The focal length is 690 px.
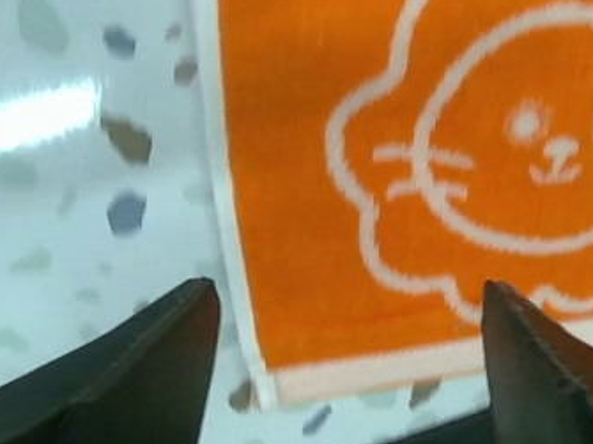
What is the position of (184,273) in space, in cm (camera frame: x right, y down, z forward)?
(-3.8, 1.7, 24.8)

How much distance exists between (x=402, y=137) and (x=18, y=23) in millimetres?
120

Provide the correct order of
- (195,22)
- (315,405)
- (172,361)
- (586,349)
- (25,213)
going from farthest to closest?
(315,405) > (25,213) > (195,22) > (172,361) > (586,349)

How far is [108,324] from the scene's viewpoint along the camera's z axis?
253mm

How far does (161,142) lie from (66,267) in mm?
54

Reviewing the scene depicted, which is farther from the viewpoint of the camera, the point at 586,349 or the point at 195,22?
the point at 195,22

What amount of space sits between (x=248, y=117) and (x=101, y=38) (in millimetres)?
49

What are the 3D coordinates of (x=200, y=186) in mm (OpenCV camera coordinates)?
(-31, -12, 234)

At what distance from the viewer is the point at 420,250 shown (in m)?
0.250

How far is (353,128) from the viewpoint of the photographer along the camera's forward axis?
0.224 meters

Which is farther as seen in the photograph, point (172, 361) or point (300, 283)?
point (300, 283)

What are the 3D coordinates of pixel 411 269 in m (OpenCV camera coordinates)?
(0.043, 0.017, 0.254)

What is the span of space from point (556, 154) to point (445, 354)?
0.314 ft

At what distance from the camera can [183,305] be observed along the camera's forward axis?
0.133m

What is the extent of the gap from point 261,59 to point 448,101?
0.206 ft

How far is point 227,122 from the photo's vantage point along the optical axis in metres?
0.221

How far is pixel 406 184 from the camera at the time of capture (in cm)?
23.7

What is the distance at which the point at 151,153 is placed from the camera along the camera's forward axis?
227 millimetres

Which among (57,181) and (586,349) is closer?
(586,349)

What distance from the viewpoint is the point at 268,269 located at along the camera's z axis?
0.812ft

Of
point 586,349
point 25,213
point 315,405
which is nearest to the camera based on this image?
point 586,349

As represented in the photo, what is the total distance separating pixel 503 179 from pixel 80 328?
0.157m

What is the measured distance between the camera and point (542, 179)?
0.241m
